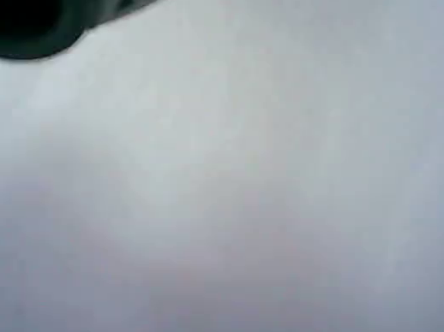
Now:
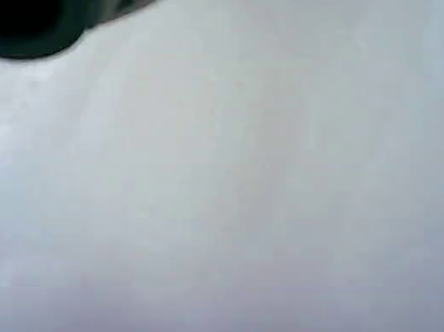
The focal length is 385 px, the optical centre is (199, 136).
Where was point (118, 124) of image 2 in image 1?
[125, 110]
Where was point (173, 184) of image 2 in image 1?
[191, 182]
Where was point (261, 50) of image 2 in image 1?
[322, 22]
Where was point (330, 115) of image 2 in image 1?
[398, 110]
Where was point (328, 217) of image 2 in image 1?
[372, 225]
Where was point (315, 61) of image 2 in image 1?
[393, 41]
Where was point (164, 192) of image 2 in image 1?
[179, 191]
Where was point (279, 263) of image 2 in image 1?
[306, 267]
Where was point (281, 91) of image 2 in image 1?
[340, 79]
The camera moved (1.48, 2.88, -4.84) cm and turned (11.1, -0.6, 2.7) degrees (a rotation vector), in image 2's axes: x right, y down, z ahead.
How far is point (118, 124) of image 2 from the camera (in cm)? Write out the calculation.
Same point in image 1: (125, 110)
Lens distortion: small
Corrected for the turn = (125, 110) rotated by (-11.1, 0.6, -2.7) degrees = (129, 188)
Shift in y = 188 - 124 = 64 px
Pixels from centre = 188 - 136 = 52 px
Depth = (focal length * move down - pixels from centre * move ahead) / shift = (385 * 2.88 - 52 * (-4.84)) / 64 = (1108.8 - (-251.68)) / 64 = 1360.48 / 64 = 21.3 cm
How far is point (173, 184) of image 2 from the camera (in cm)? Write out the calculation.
Same point in image 1: (191, 182)
Lens distortion: small
Corrected for the turn = (191, 182) rotated by (-11.1, 0.6, -2.7) degrees = (199, 261)
Shift in y = 261 - 184 = 77 px
Pixels from centre = 261 - 136 = 125 px
Depth = (focal length * move down - pixels from centre * move ahead) / shift = (385 * 2.88 - 125 * (-4.84)) / 77 = (1108.8 - (-605)) / 77 = 1713.8 / 77 = 22.3 cm
